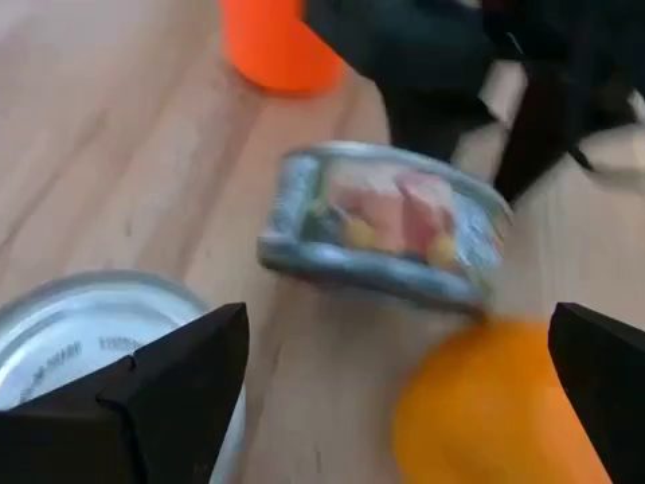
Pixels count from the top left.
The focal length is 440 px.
Which is closer to the end-of-arm tool, the orange located at (x=485, y=425) or the can located at (x=79, y=323)?

orange

